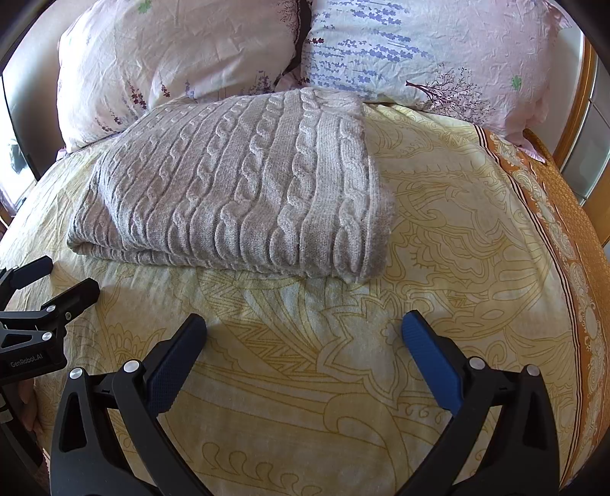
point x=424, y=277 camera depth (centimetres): 11.6
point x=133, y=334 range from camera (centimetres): 9.8
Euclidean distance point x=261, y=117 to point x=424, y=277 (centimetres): 14.0
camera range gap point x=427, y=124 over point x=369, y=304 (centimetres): 13.1
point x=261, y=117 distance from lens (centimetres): 13.7
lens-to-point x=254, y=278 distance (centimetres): 11.9
